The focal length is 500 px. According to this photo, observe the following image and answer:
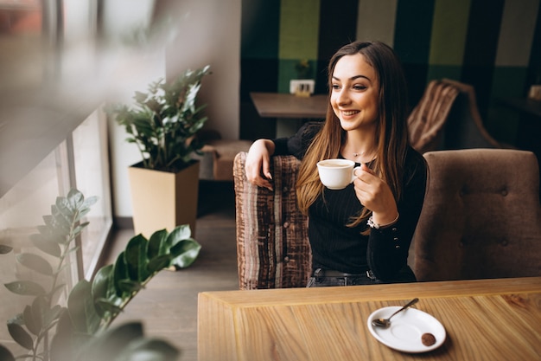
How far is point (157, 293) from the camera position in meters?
2.60

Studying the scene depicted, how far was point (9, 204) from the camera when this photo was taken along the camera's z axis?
1505 mm

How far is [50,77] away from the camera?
1.94 m

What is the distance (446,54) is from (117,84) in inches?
116

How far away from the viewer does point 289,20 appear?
4250 mm

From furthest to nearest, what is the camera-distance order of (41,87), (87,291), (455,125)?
(455,125) → (41,87) → (87,291)

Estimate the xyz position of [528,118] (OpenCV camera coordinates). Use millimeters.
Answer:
(2368, -571, 4590)

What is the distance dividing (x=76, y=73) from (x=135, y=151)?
3.39ft

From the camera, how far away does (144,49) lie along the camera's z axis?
2.93 metres

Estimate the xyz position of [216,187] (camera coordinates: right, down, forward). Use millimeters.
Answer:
(-459, 59, 4254)

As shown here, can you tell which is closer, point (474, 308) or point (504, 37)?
point (474, 308)

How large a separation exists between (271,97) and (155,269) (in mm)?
3571

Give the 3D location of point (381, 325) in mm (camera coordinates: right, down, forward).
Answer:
(239, 311, 1076)

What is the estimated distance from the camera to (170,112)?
2664mm

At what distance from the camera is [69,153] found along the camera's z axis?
2.17 m

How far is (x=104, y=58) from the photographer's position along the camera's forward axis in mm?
2643

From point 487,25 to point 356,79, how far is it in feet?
11.8

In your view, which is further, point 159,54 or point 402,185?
point 159,54

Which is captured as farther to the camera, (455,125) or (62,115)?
(455,125)

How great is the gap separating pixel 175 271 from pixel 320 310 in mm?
1859

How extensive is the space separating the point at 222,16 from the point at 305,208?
2954mm

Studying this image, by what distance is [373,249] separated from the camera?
136cm

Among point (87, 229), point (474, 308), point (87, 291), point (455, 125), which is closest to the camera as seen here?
point (87, 291)
